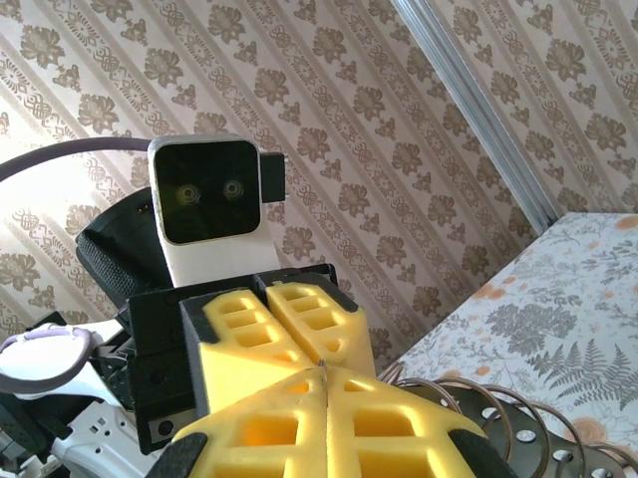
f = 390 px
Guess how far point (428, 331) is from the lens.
846 mm

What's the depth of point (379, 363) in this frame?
830 mm

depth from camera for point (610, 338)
491 mm

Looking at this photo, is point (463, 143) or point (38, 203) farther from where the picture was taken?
Point (463, 143)

